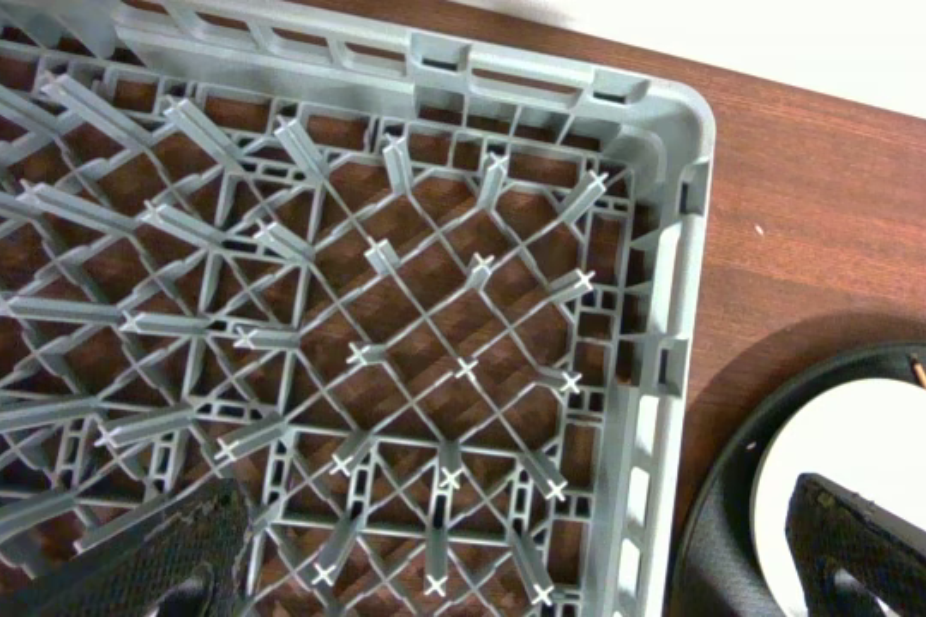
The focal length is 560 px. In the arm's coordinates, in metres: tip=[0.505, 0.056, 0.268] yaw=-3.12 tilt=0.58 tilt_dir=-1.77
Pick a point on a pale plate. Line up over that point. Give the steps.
Pale plate: pixel (877, 436)
Spot straight below the gripper: (462, 404)
Gap right in the picture ≈ 0.294 m
Gap up in the picture ≈ -0.022 m
Picture right, in the arm's axes = (cos(yaw), sin(yaw)) = (cos(-3.12), sin(-3.12)) = (-1.000, -0.022)
Picture up, in the arm's axes = (-sin(yaw), cos(yaw)) = (0.022, -1.000)
Move = gap right * picture right + gap up * picture up = 0.294 * (-1.000, -0.022) + (-0.022) * (0.022, -1.000) = (-0.294, 0.016) m
Target = tip + move = (0.505, 0.056) + (-0.294, 0.016) = (0.211, 0.072) m
Distance to move = sqrt((-0.294)^2 + 0.016^2) = 0.294 m
Lined up already (within 0.02 m)? 0.294 >= 0.02, so no
